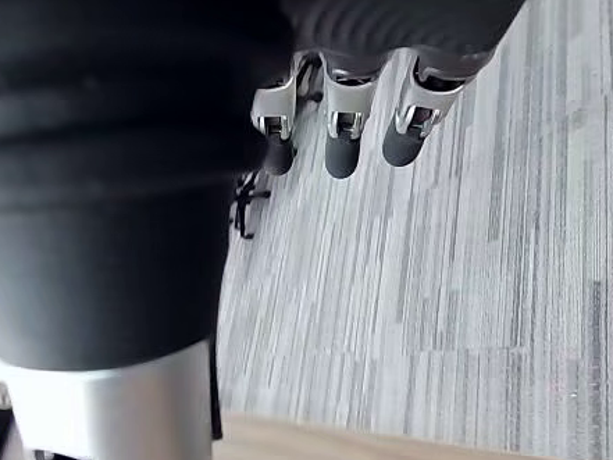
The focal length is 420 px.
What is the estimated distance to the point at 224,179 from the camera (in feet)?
0.190

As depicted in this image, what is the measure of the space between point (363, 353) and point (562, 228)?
0.664m

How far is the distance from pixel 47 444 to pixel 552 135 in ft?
3.343

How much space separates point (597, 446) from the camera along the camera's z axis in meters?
0.652

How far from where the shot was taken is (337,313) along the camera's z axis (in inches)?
58.34

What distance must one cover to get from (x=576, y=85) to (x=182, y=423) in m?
1.037

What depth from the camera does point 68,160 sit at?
4.7cm

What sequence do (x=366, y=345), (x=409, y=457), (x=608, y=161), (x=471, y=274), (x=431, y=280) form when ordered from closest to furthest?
(x=409, y=457), (x=608, y=161), (x=471, y=274), (x=431, y=280), (x=366, y=345)

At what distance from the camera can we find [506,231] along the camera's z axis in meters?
0.928

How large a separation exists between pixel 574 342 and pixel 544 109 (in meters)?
0.489

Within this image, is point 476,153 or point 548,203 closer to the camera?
point 548,203

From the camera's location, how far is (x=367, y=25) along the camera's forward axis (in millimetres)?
81

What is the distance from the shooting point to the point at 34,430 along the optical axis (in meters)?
0.055

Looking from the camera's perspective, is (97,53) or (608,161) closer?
(97,53)

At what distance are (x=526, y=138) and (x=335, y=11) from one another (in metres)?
1.010

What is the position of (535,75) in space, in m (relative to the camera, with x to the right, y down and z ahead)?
(0.497, -0.332, 0.986)

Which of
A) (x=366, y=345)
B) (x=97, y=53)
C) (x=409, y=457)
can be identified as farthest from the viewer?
(x=366, y=345)

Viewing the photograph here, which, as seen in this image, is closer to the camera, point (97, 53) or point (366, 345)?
point (97, 53)

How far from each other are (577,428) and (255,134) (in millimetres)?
841

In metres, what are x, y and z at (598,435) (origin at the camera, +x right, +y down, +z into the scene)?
(0.458, 0.324, 0.656)

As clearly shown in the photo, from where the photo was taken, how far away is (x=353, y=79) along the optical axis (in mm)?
135

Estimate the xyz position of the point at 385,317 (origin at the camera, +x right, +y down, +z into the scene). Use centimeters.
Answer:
(23.0, 25.9, 122.2)

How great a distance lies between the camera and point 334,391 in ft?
4.502
